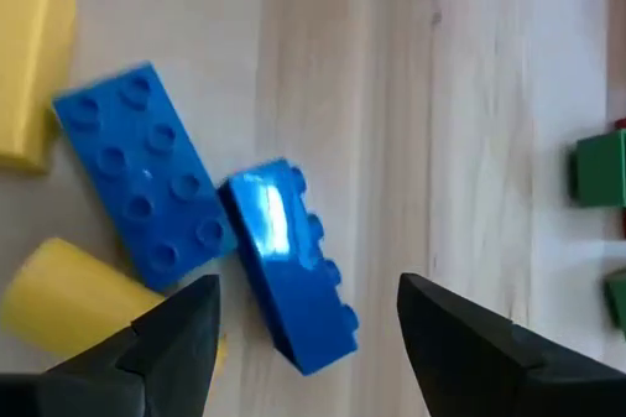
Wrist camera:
**Question:** How far does the arm still need to advance before the fingertips are even with the green block at (616, 156), in millimetres? Answer in JSON.
**Answer:** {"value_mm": 71}

**Question:** Left or right: where is the green block at (616, 156) relative to the jaws? Answer in JSON.
**Answer:** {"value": "right"}

**Question:** how far should the hand go to the side and up or down to be in front of the blue block at (116, 115)
Answer in millimetres. Answer in JSON. Count left and down as positive.
**Answer:** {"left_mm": 57, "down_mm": -44}

**Question:** In the wrist cam view, is the green block at (616, 156) up or down from where the gripper points, and by how much, in millimetres? Answer in JSON. Use signs: + is down.
**Answer:** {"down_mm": -24}

**Question:** What is the remaining forward travel for the fingers to reach the blue block at (116, 115), in millimetres? Answer in JSON.
**Answer:** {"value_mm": 29}

